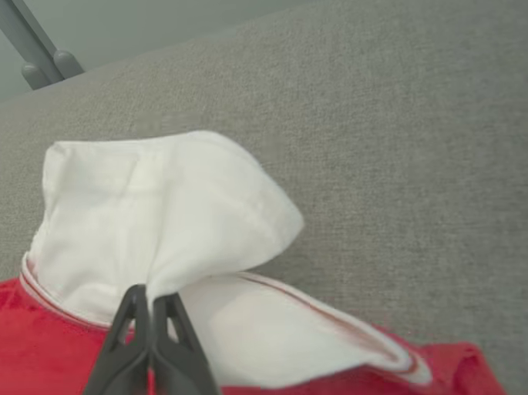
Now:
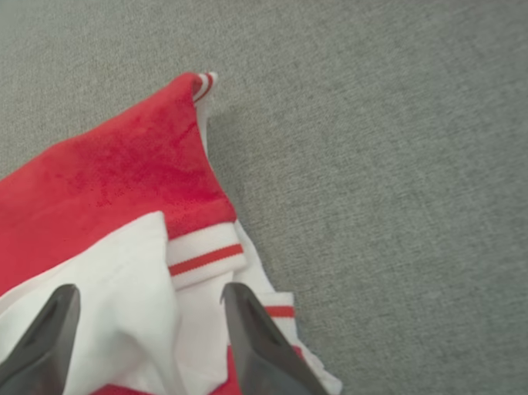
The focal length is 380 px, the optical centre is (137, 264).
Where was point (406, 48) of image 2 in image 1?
out of view
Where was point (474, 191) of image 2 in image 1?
out of view
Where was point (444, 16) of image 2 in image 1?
out of view
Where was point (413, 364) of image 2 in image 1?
out of view
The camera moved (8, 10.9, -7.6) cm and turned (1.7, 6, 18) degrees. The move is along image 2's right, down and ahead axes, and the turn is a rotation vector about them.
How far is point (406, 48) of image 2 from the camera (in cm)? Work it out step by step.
Match in image 1: out of view, so can't triangulate
Depth ≈ 13.1 cm
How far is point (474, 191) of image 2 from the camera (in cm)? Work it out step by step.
Match in image 1: out of view, so can't triangulate
Depth ≈ 11.3 cm
